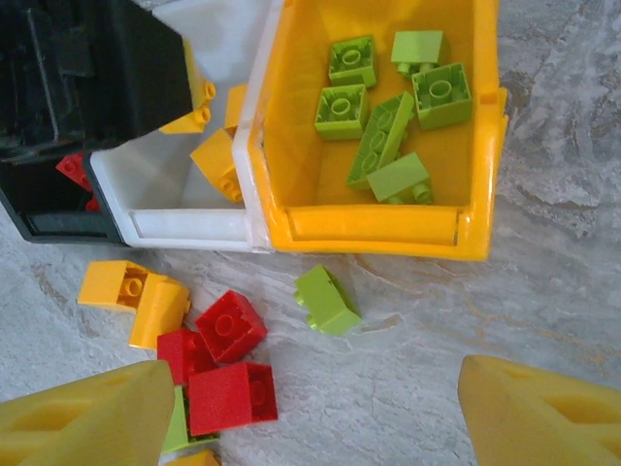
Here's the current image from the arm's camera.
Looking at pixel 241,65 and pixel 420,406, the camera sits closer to pixel 420,406.
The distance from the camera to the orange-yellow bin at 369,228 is 20.3 centimetres.
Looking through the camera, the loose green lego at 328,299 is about 20.4 centimetres away.
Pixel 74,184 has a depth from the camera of 35.1 centimetres.
